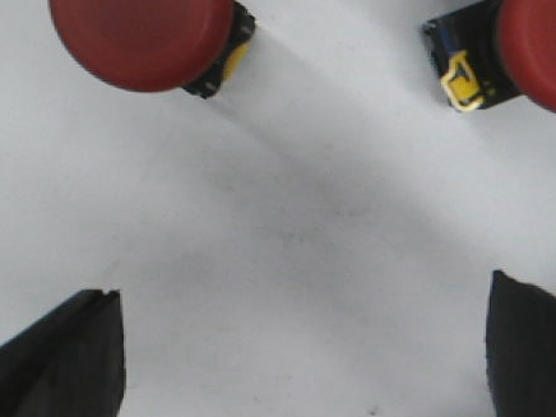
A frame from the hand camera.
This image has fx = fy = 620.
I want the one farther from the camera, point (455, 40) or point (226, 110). Point (226, 110).
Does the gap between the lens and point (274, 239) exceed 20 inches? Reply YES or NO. NO.
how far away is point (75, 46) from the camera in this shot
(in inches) Around 5.2 inches.
